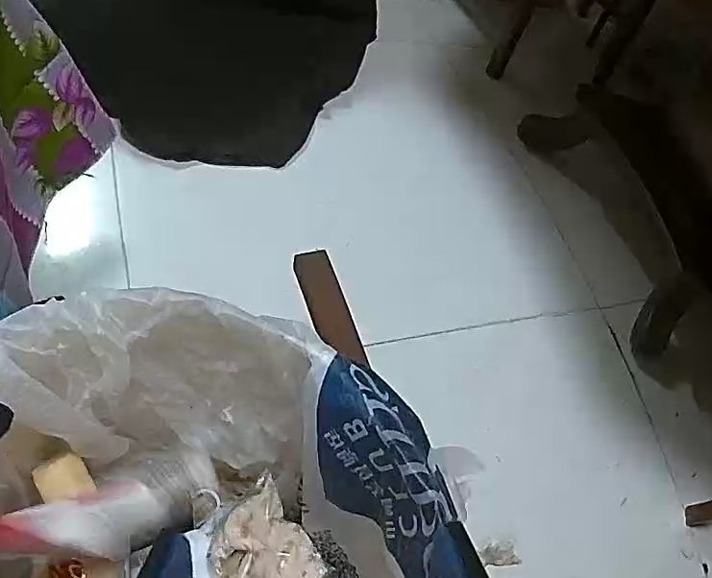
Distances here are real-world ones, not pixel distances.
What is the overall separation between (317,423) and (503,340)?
695mm

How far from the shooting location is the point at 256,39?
1044 mm

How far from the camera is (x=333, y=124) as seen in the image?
1108 millimetres

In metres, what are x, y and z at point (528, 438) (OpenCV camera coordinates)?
(0.257, 0.211, 0.818)

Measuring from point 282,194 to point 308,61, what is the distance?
0.34 metres

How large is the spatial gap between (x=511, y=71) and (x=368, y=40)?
37.8 cm

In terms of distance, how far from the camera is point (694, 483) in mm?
844

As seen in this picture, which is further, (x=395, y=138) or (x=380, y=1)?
(x=380, y=1)

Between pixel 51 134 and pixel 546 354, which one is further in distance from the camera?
pixel 546 354

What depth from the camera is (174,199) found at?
0.92 meters

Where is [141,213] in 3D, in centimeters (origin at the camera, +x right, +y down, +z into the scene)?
(-33.5, -12.9, 88.9)

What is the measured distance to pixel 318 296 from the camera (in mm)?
596

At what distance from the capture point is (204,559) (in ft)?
0.99

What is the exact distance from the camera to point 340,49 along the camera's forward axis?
3.871ft

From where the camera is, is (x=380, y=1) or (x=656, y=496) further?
(x=380, y=1)

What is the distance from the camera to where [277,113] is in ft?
3.42

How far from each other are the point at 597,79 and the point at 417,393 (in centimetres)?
114.5

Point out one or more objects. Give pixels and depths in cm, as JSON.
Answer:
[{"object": "trash-filled bag", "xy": [153, 363], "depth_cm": 27.3}]
